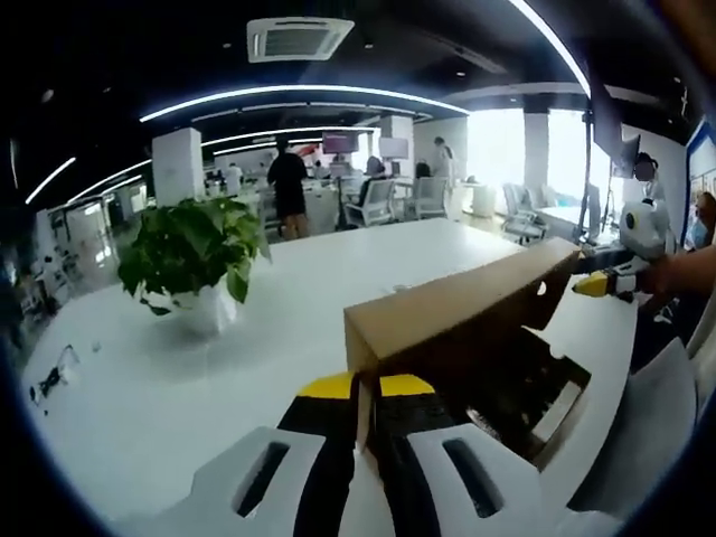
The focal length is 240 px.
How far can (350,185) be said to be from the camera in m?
3.490

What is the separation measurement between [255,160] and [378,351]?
22.800 feet

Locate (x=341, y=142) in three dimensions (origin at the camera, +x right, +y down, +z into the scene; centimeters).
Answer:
(-36.1, -179.7, 308.2)

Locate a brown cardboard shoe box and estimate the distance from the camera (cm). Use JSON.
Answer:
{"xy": [527, 387], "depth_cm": 23.2}

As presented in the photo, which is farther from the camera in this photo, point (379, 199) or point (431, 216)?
point (431, 216)

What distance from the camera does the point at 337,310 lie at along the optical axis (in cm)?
53.9

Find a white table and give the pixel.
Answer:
(168, 393)

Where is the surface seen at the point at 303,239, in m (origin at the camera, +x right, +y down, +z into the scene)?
(-0.285, -0.121, 1.040)

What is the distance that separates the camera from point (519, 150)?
386.6 centimetres

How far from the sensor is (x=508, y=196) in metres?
2.598

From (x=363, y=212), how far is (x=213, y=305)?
2.393 meters

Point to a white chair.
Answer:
(633, 449)

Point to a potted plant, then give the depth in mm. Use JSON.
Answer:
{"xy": [190, 252], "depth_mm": 325}

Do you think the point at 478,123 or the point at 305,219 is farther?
the point at 478,123

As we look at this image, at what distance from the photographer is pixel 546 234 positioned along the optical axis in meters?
2.241

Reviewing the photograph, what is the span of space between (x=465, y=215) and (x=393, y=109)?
10.801ft

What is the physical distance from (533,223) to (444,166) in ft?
5.184

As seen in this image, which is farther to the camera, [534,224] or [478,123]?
[478,123]

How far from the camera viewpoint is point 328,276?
0.696 m

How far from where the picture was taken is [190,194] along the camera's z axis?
12.496 ft

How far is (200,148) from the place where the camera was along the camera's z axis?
4.094m
